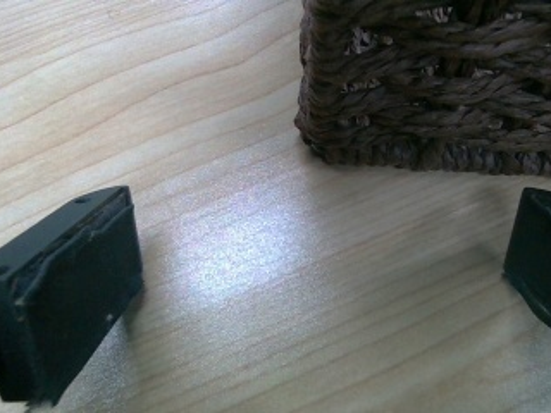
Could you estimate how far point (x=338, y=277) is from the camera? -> 9.5 cm
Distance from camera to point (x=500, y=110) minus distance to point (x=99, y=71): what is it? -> -3.8 cm
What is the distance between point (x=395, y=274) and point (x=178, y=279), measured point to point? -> 5.5 cm
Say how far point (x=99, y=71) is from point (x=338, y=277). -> 10.0 cm
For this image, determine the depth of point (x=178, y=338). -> 9.1 cm
